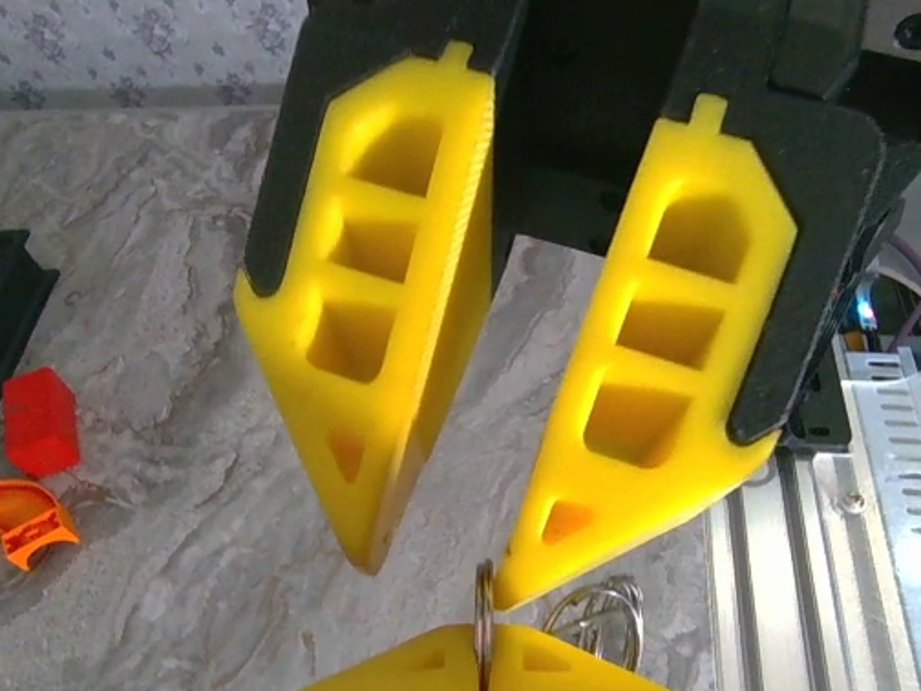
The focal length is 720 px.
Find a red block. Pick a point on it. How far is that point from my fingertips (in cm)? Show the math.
Where the fingertips would meet: pixel (481, 671), depth ≈ 9.3 cm
Red block: pixel (37, 399), depth ≈ 42.9 cm
Ahead = object depth − fingertip depth = 42.9 − 9.3 = 33.6 cm
Right of the fingertips ≈ -26.3 cm
Down from the fingertips ≈ -3.6 cm
Total distance = √(ahead² + right² + down²) = √(33.6² + (-26.3)² + (-3.6)²) = 42.8 cm
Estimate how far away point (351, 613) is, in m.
0.365
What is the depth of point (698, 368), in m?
0.086
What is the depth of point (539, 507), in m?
0.085
